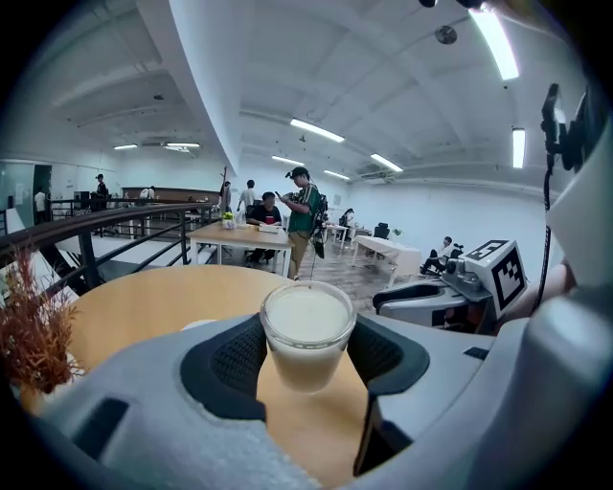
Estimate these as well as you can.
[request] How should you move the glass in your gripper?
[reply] Slowly and upright, gripping gently to avoid spills.
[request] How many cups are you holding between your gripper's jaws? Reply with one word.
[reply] One
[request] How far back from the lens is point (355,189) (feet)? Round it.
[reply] 22
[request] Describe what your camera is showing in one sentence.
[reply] A gripper holds a clear glass of a white, milky drink over a round wooden table, with people standing and sitting around tables in a large white room behind it.
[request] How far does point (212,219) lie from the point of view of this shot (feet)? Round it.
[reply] 9
